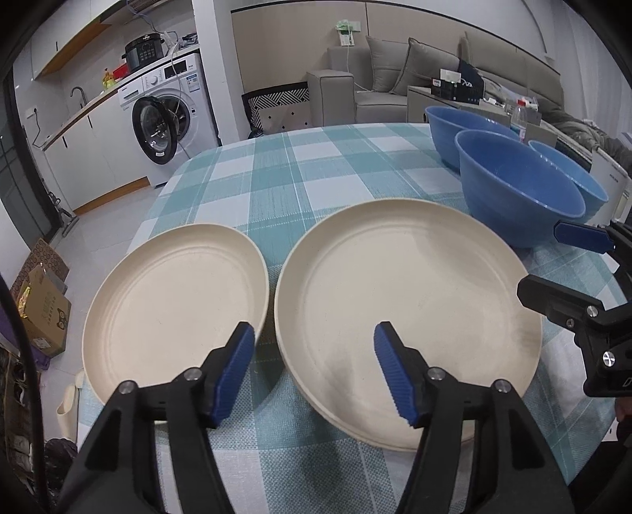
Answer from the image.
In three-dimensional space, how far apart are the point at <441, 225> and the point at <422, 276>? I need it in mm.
Looks like 59 mm.
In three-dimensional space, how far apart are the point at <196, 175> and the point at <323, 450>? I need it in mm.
Looks like 452 mm.
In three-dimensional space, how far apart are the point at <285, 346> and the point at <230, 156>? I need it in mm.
Looks like 422 mm.
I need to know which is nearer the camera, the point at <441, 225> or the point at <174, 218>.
The point at <441, 225> is closer to the camera.
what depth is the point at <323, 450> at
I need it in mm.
That's 112 mm.
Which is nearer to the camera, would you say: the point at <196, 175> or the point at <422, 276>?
The closer one is the point at <422, 276>.
